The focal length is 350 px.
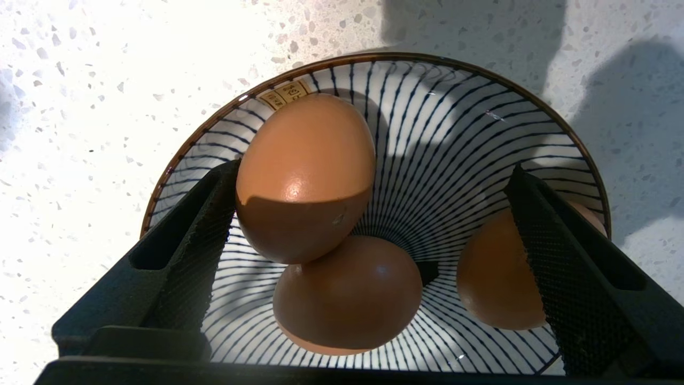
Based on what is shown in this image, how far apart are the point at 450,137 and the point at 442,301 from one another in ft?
0.279

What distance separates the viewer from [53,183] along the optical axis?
0.472 ft

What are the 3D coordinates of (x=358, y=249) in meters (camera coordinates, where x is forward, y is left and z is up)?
(0.123, -0.005, -0.020)

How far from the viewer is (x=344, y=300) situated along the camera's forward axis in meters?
0.116

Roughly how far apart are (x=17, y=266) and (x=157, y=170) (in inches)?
3.43

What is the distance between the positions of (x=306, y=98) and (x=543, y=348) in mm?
163

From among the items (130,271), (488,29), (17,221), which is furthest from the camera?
(17,221)

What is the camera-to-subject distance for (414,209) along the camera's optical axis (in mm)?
154

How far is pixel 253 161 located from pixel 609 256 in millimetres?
98

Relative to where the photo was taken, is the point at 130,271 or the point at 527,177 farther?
the point at 527,177

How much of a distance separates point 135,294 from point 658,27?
0.191 meters

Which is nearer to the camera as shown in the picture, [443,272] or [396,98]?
[396,98]

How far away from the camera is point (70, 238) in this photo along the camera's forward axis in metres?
0.155

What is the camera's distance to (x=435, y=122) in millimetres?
137

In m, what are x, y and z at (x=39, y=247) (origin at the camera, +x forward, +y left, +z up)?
(0.156, 0.139, -0.025)

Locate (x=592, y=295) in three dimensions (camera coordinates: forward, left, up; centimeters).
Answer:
(7.8, -5.6, -2.3)

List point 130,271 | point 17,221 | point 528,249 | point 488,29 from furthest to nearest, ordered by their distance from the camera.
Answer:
point 17,221 > point 488,29 > point 528,249 > point 130,271

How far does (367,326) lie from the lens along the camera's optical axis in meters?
0.119

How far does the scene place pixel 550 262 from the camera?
0.310 ft

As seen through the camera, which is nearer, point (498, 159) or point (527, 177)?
point (527, 177)

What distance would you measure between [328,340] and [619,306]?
8.4 centimetres

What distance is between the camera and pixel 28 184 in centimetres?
14.3

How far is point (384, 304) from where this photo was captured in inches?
4.69
